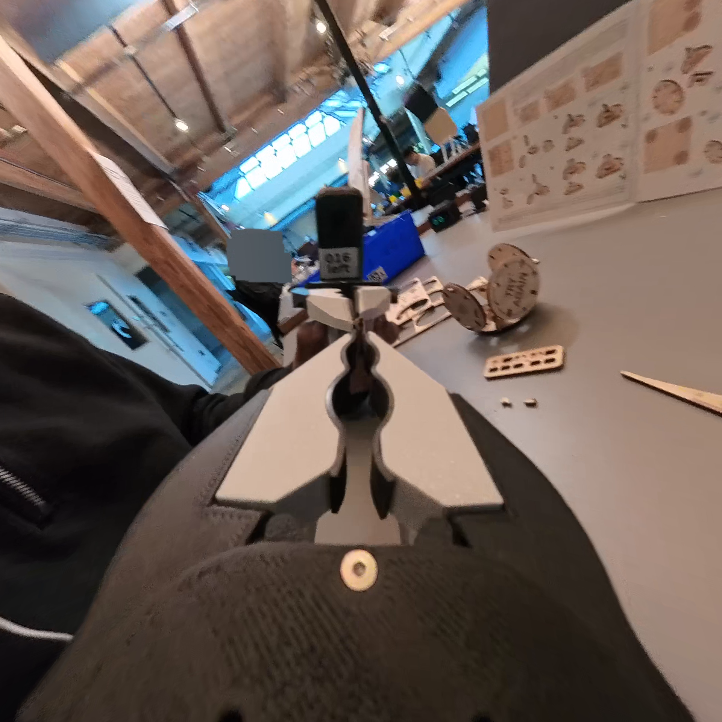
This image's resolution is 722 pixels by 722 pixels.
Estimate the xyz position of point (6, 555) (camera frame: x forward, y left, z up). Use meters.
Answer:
(0.167, 0.195, -0.107)

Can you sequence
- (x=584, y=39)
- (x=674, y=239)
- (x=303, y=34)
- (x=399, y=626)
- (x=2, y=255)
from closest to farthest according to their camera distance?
(x=399, y=626) < (x=674, y=239) < (x=584, y=39) < (x=2, y=255) < (x=303, y=34)

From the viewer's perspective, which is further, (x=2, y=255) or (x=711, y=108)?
(x=2, y=255)

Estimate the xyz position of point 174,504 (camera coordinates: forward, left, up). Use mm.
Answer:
(64, 39, -30)

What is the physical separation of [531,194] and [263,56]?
600.9 centimetres

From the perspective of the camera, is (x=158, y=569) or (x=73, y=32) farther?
(x=73, y=32)

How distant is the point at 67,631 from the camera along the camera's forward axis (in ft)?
0.528

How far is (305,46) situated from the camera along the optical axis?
473.9 cm

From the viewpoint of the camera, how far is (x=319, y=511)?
0.240ft

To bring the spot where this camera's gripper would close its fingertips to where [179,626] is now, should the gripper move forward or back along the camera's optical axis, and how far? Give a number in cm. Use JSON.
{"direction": "back", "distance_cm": 10.9}

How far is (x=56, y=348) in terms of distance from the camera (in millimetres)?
275

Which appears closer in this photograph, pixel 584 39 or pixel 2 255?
pixel 584 39

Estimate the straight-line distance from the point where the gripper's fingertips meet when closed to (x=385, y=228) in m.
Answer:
0.568

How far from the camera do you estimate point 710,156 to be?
26.1 cm

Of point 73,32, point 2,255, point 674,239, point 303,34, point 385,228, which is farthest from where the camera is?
point 303,34

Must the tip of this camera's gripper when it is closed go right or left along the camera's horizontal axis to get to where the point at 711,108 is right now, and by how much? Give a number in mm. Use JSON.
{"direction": "right", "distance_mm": 290}

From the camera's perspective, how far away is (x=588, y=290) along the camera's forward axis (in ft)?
0.833

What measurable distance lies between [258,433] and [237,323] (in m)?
2.128

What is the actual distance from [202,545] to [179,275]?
2.158 metres

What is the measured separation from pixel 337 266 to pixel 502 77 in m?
0.409

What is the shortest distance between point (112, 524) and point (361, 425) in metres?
0.200

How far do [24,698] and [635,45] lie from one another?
61.6cm

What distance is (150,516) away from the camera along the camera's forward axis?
61 mm

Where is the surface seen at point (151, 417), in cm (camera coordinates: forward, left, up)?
(31.2, 21.6, -5.8)

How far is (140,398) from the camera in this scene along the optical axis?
32.7 centimetres

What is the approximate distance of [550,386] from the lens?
0.198 meters

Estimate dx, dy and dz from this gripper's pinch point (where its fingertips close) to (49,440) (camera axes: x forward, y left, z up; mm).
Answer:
(68, 227, -72)
